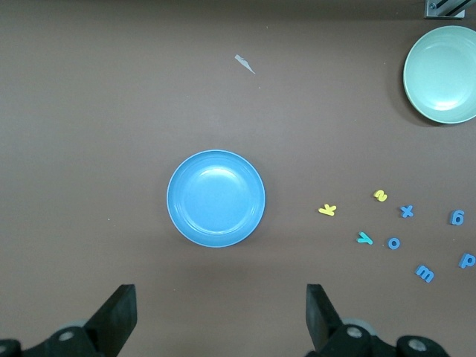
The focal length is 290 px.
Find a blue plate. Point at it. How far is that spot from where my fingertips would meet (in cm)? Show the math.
Where the fingertips would meet: at (222, 290), depth ≈ 16.4 cm
Blue plate: at (216, 197), depth ≈ 59.6 cm
Forward = object depth − fingertip depth = 59.6 − 16.4 = 43.2 cm
Right of the fingertips ≈ -4.0 cm
Down from the fingertips ≈ -3.0 cm
Distance = √(forward² + right² + down²) = √(43.2² + (-4.0)² + (-3.0)²) = 43.5 cm
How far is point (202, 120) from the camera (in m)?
0.598
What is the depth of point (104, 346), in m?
0.116
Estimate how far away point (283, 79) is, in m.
0.600
